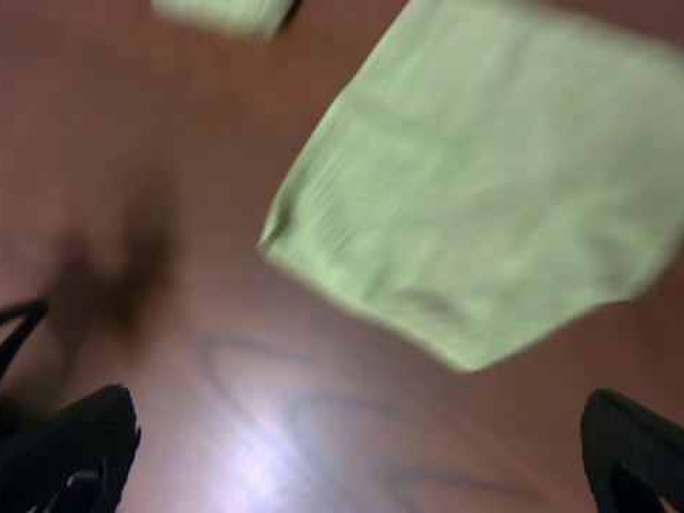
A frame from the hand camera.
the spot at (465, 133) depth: 38 cm
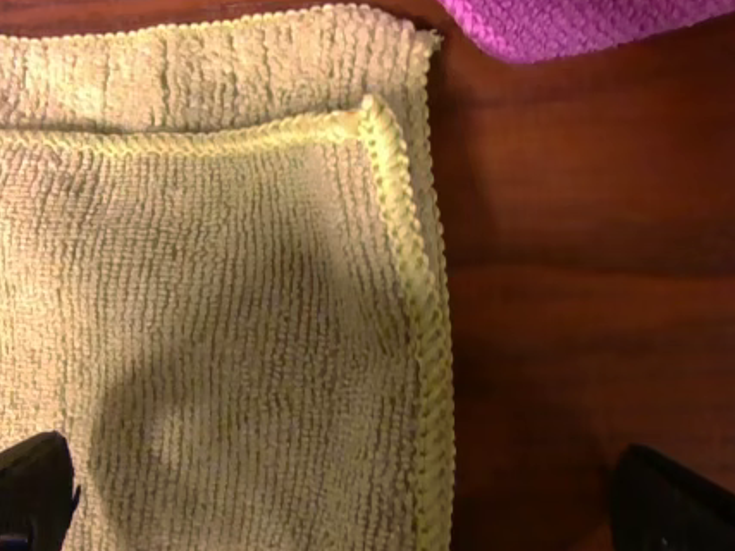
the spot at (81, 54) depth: 12 cm
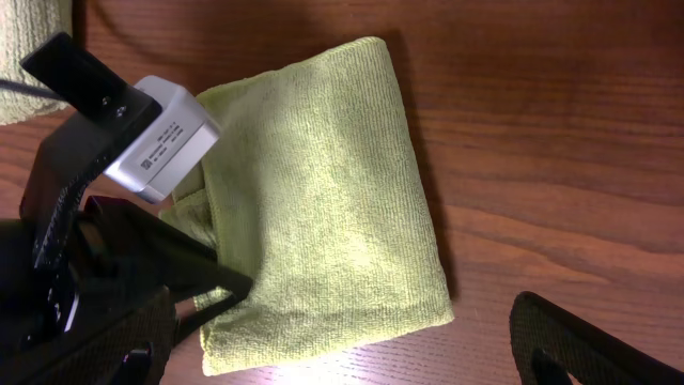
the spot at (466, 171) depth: 20 cm
